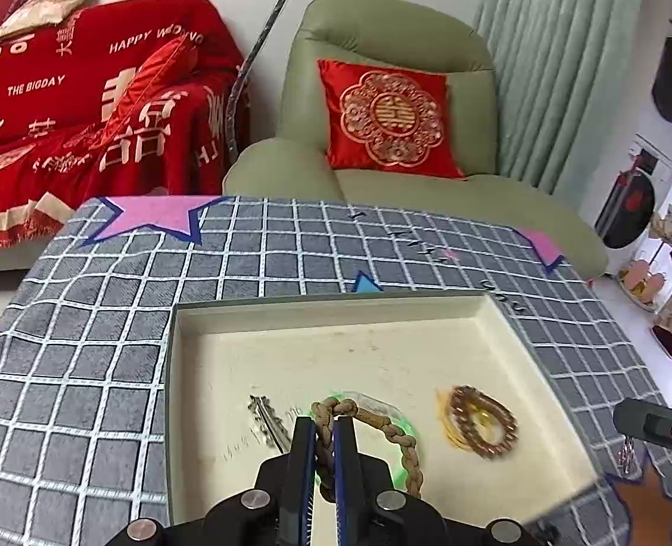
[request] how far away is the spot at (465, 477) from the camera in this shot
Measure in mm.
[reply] 212
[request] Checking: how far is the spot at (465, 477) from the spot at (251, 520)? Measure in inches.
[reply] 7.9
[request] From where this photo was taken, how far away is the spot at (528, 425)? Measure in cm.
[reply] 25.6
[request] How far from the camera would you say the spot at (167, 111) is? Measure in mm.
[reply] 697
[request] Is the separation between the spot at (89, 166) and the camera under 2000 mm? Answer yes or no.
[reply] yes
